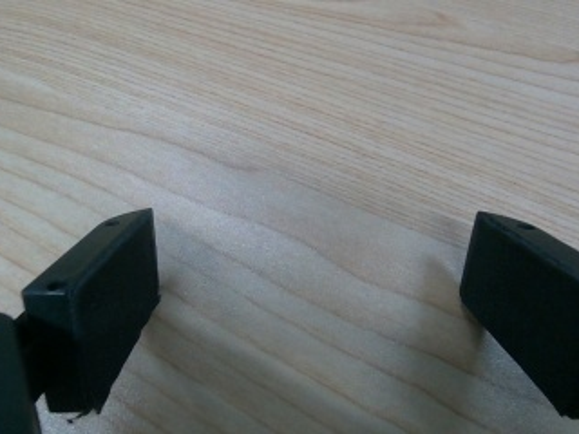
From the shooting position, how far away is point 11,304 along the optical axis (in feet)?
0.327

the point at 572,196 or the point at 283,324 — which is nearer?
the point at 283,324

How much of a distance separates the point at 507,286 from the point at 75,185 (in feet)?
0.383

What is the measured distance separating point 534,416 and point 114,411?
0.321 ft

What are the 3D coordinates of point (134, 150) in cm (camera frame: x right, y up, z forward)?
(-4.9, 2.1, 12.3)

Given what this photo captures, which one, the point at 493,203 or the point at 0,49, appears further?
the point at 0,49

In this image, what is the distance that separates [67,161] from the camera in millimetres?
120

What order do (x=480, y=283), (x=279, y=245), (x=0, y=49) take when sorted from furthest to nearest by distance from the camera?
(x=0, y=49), (x=279, y=245), (x=480, y=283)

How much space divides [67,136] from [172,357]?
8.0 cm

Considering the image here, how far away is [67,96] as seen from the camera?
0.132 metres

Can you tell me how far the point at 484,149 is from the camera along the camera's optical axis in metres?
0.128

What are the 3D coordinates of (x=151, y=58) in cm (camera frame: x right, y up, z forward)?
(-5.1, 5.8, 14.2)

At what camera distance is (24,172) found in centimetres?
11.8

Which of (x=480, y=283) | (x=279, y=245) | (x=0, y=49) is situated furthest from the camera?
(x=0, y=49)

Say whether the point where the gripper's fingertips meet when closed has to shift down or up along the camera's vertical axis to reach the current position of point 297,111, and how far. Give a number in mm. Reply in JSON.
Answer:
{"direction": "up", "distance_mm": 42}

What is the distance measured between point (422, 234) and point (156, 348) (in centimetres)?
7.8

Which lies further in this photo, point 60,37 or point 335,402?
point 60,37

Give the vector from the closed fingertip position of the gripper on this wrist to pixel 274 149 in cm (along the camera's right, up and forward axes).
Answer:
(-0.8, 2.8, 1.3)

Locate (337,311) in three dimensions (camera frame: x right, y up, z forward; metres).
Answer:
(0.012, -0.025, 0.103)

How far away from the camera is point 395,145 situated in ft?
0.419

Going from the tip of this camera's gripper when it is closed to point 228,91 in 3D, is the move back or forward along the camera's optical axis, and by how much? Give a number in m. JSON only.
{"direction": "forward", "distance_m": 0.023}

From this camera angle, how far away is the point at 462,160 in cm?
12.6

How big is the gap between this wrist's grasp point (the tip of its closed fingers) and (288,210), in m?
0.010

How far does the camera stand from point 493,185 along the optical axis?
0.122 m

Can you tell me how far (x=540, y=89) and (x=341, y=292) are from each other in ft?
0.343

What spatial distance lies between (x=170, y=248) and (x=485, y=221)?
79 mm

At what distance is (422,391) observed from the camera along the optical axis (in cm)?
9.5
